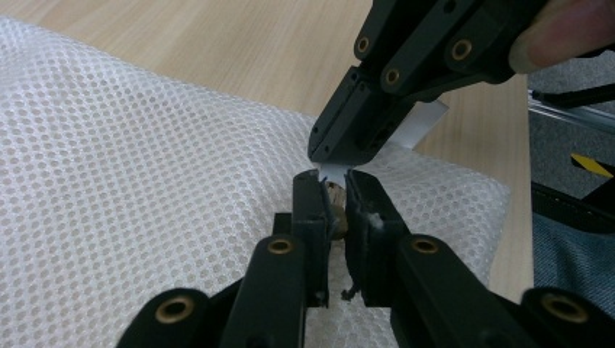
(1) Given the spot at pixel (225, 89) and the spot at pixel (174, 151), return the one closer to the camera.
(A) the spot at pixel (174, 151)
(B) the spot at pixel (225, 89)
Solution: A
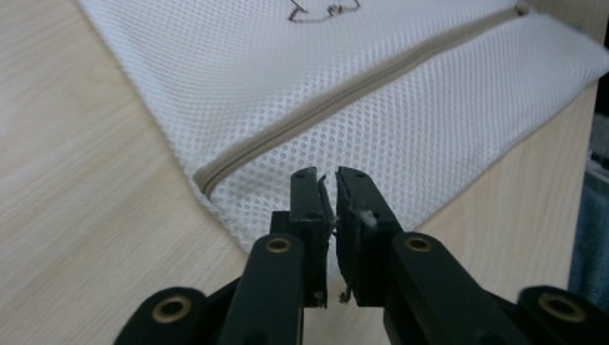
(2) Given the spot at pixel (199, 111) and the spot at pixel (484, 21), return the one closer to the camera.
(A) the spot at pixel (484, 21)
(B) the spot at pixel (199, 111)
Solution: B
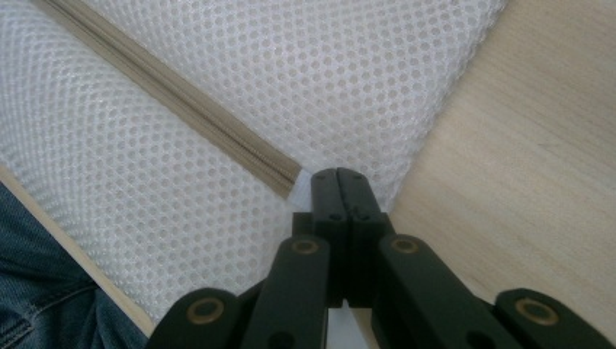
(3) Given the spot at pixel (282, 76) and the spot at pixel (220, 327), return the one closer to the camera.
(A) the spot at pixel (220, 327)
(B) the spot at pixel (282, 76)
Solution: A
